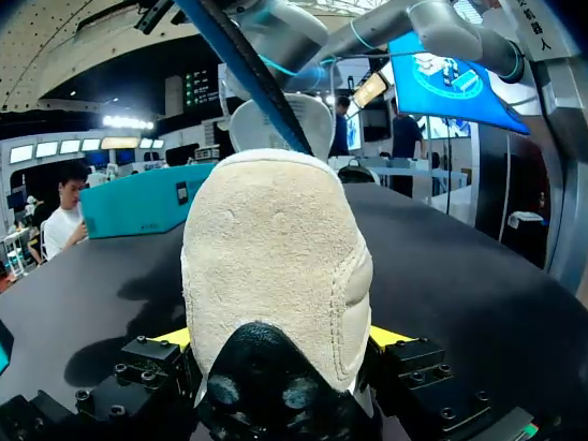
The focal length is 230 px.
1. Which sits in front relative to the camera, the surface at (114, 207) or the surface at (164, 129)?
the surface at (114, 207)
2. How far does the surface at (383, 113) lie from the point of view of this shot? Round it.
about 511 centimeters
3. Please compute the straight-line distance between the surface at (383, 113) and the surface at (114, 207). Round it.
about 610 centimeters
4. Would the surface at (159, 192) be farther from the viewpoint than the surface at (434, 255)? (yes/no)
yes
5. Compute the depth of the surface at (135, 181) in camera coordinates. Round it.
about 40 centimeters
